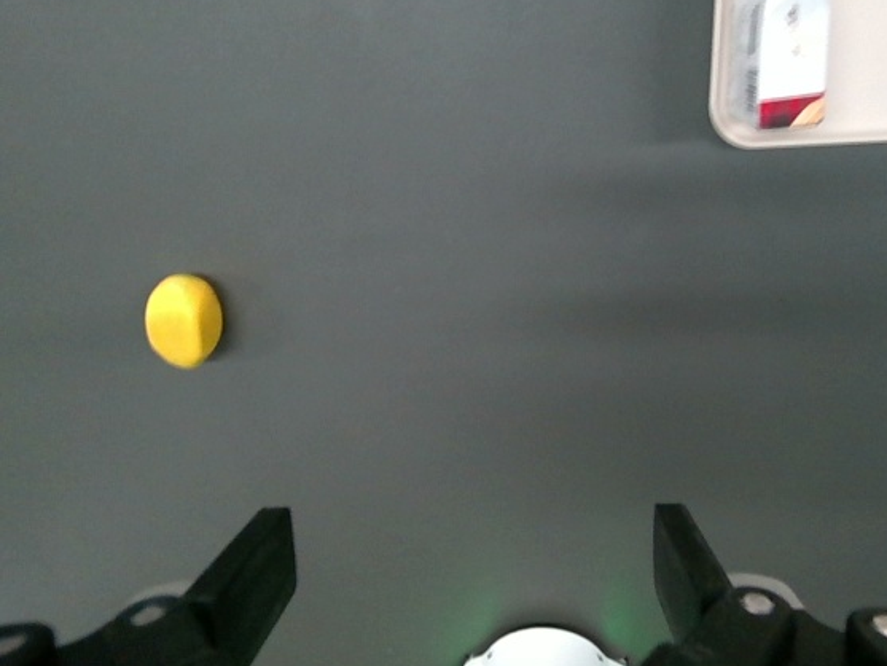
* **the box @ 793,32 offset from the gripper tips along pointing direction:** 12.5 inches
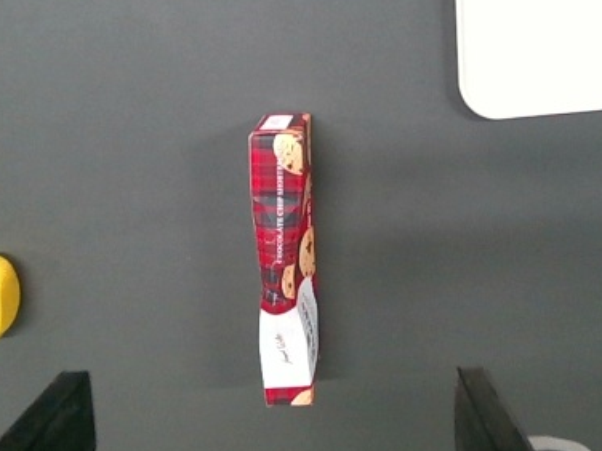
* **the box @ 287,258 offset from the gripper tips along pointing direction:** 12.2 inches
